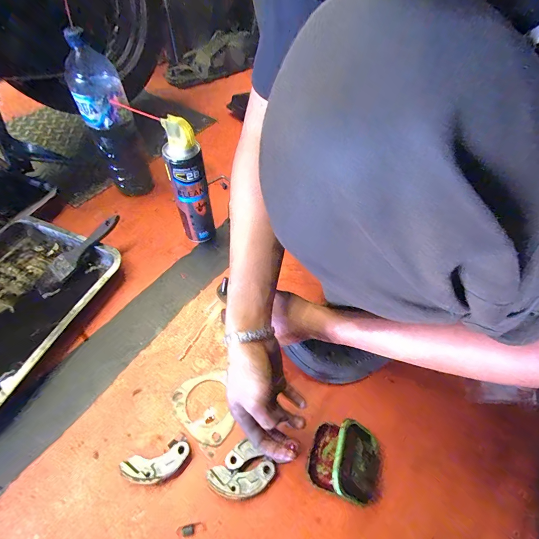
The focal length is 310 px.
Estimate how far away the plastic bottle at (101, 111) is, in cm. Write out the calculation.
Edge pixels: (68, 26), (143, 194)
True size across the line of sight ~ 38.0 cm
Apparent size = sqrt((143 - 68)**2 + (194 - 26)**2) = 184 px
Distance = focal length * true size / apparent size = 310 * 38.0 / 184 = 64.0 cm
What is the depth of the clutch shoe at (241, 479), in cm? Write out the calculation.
Edge pixels: (207, 480), (277, 472)
True size across the line of sight ~ 8.9 cm
Apparent size = sqrt((277 - 207)**2 + (480 - 472)**2) = 70 px
Distance = focal length * true size / apparent size = 310 * 8.9 / 70 = 39.4 cm
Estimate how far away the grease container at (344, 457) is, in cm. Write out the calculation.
Edge pixels: (349, 419), (349, 502)
True size across the line of sight ~ 10.4 cm
Apparent size = 502 - 419 = 83 px
Distance = focal length * true size / apparent size = 310 * 10.4 / 83 = 38.8 cm
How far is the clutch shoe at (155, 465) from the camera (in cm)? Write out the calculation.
Edge pixels: (120, 473), (190, 450)
True size across the line of sight ~ 9.4 cm
Apparent size = sqrt((190 - 120)**2 + (473 - 450)**2) = 74 px
Distance = focal length * true size / apparent size = 310 * 9.4 / 74 = 39.4 cm
